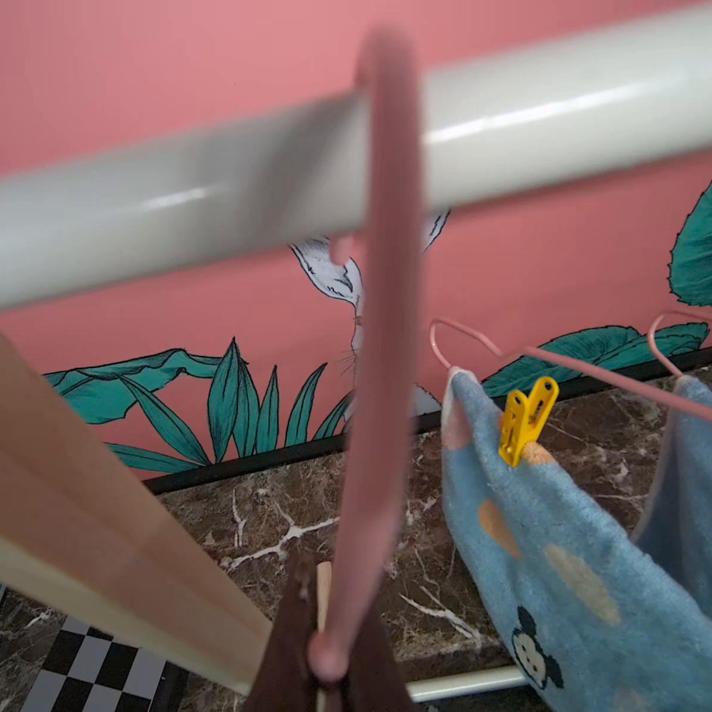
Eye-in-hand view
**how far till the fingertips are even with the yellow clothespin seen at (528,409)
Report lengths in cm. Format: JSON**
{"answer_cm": 11.8}

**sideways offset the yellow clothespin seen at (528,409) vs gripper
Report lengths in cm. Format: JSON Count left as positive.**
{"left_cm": -11.5}

